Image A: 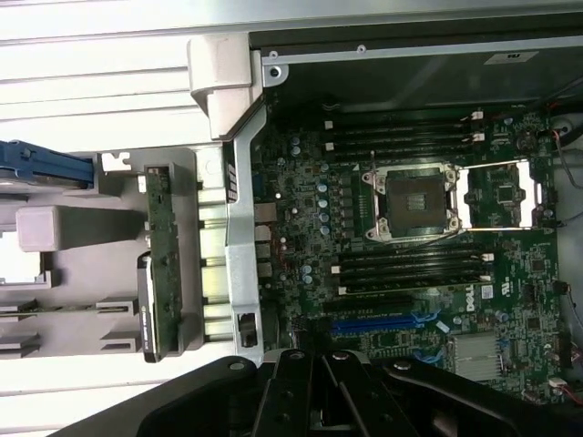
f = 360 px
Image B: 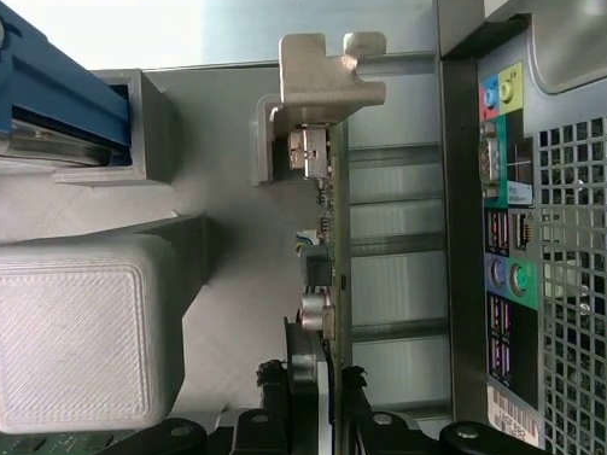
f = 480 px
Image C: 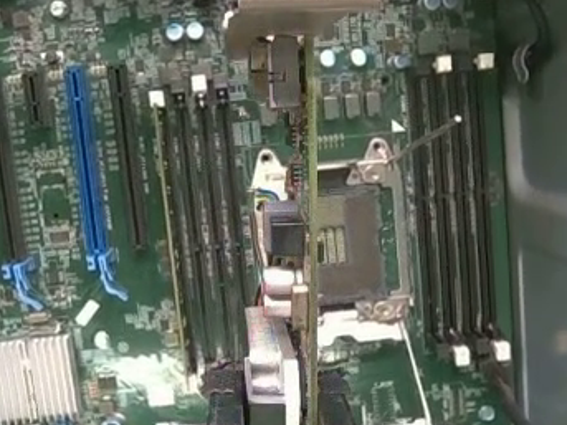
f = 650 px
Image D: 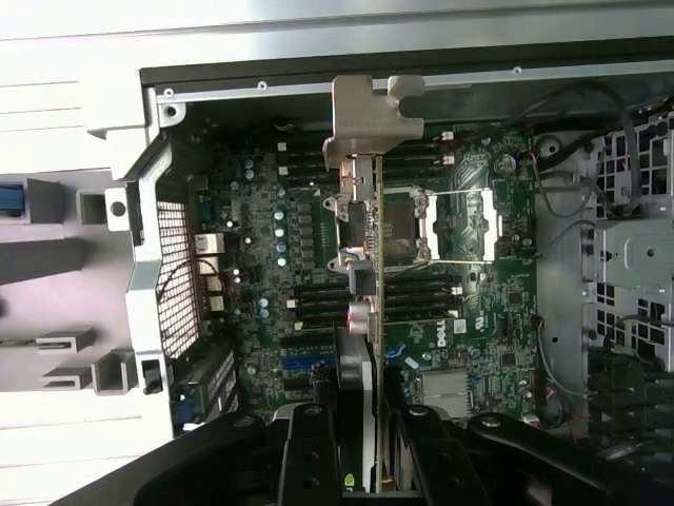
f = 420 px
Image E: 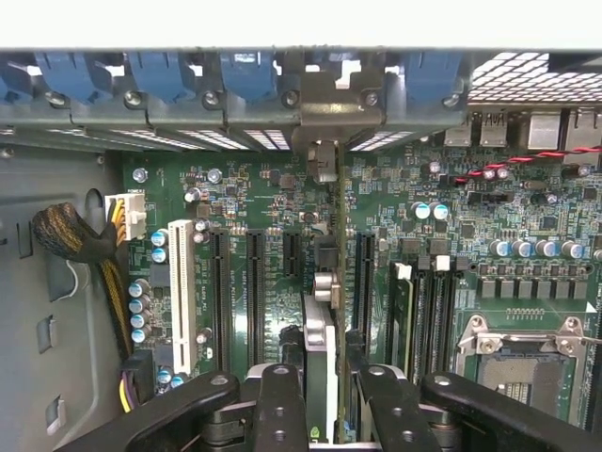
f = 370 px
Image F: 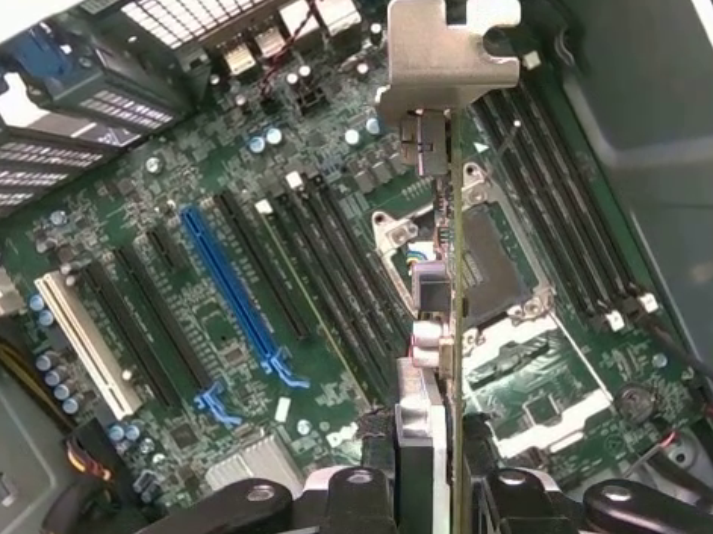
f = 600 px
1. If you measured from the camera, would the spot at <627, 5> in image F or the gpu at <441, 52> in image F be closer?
gpu at <441, 52> in image F
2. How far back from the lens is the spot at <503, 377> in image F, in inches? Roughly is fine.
13
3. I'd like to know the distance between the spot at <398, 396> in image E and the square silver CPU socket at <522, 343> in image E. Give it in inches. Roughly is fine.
6
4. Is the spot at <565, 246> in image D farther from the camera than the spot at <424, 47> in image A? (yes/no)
yes
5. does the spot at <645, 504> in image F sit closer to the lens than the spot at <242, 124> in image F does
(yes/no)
yes
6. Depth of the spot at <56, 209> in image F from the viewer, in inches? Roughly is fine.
13
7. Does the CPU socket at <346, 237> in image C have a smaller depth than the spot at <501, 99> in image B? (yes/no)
no
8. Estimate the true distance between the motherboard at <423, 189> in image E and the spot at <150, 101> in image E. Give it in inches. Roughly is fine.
6
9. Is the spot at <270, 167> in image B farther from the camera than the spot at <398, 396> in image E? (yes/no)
yes
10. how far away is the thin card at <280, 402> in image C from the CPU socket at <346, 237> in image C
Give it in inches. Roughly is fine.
8
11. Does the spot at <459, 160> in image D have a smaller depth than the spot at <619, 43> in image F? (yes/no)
no
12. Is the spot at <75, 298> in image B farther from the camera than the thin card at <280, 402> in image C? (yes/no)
no
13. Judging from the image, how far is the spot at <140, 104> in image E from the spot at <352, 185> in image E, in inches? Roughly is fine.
5
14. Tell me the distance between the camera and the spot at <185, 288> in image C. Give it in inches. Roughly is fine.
13
